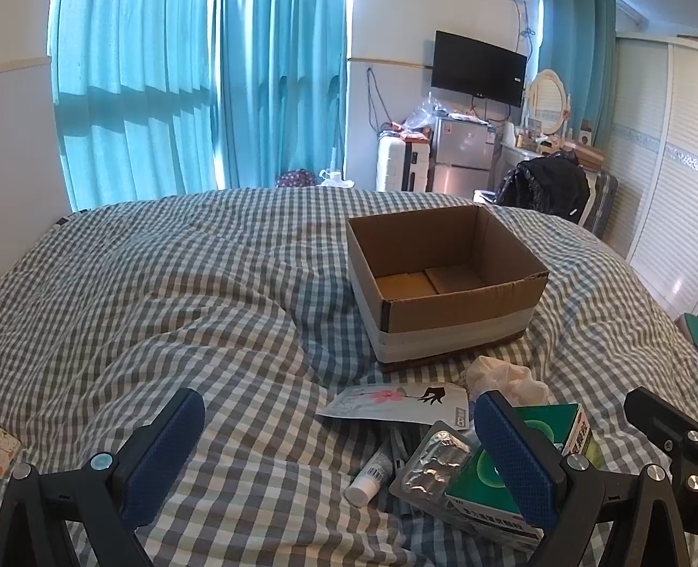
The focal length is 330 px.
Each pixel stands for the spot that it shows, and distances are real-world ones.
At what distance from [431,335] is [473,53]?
231.0 cm

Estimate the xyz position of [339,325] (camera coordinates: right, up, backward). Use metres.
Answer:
(-0.013, -0.057, -0.449)

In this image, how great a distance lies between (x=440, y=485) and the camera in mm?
206

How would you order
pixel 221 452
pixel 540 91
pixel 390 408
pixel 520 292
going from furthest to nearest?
pixel 540 91
pixel 520 292
pixel 390 408
pixel 221 452

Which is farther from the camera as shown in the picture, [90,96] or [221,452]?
[90,96]

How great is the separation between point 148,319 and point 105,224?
1.559 ft

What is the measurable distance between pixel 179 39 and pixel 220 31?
61.9 centimetres

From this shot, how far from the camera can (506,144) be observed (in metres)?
2.054

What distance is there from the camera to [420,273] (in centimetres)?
52.7

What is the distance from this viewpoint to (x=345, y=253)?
1.845ft

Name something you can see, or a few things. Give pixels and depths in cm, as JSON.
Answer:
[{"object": "small white tube", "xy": [370, 475], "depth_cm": 22.6}, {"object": "fridge", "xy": [461, 160], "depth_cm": 193.3}, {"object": "flat printed sachet", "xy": [397, 402], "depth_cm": 29.2}, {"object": "crumpled white tissue", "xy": [504, 379], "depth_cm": 30.7}, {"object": "silver blister pack", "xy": [432, 467], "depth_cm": 21.6}, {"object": "green medicine box", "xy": [490, 483], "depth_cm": 16.6}]

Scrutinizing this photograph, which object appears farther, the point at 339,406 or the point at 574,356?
the point at 574,356

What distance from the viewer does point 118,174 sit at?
3.262ft

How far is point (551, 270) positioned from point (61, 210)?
1.198 m

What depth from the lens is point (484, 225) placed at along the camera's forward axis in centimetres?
47.9

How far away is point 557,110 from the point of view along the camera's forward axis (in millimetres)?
1926

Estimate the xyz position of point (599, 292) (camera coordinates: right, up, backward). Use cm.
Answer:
(41.4, -0.9, -42.7)

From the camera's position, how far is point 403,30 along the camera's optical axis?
1.737 m
